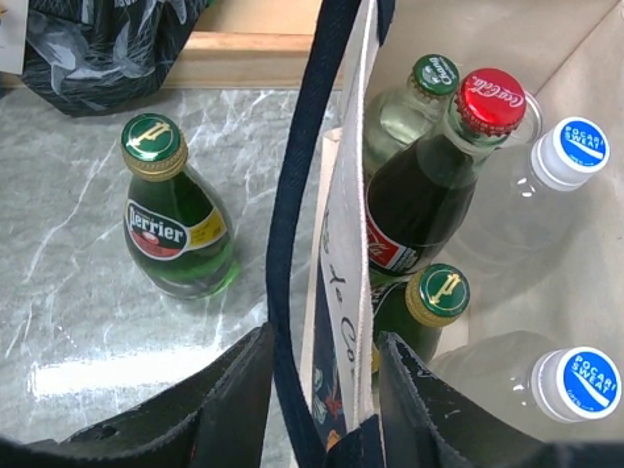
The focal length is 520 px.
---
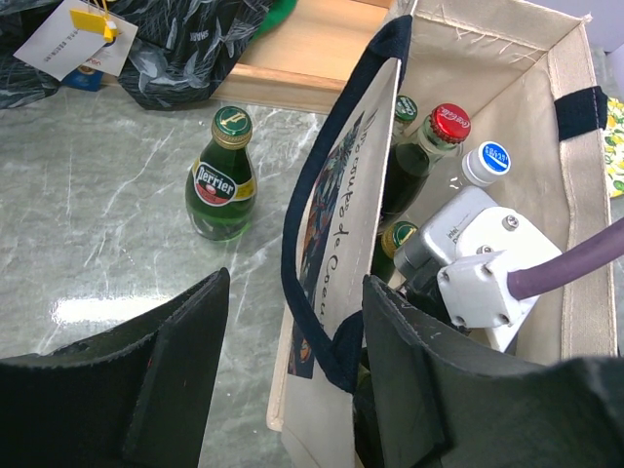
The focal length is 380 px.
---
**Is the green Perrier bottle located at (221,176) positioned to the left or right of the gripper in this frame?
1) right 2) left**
2

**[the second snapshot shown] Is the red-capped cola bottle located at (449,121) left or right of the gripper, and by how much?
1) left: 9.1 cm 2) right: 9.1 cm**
2

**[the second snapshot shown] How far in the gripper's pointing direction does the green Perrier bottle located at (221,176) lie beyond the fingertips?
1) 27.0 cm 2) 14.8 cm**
2

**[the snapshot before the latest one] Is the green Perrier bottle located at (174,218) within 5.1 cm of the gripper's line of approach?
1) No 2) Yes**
1

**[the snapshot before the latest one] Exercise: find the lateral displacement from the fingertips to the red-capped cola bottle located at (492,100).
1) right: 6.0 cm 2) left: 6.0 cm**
1

